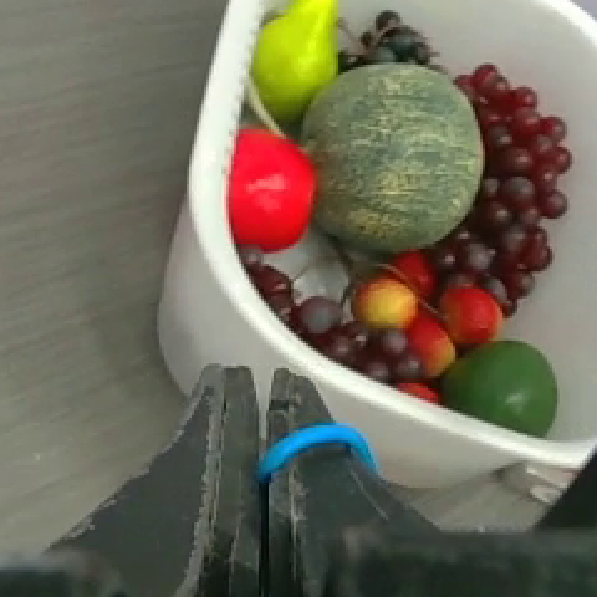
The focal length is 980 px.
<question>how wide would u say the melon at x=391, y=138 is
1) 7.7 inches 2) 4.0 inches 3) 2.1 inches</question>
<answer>2</answer>
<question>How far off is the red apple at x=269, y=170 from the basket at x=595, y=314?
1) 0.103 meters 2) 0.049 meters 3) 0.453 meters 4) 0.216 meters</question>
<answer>4</answer>
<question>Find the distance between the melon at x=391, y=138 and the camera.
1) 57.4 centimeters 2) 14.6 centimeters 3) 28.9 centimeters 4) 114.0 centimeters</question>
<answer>1</answer>
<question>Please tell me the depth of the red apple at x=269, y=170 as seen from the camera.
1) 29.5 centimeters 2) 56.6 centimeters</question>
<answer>2</answer>
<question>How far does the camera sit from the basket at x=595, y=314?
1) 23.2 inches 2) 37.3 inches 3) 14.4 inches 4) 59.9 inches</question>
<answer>1</answer>
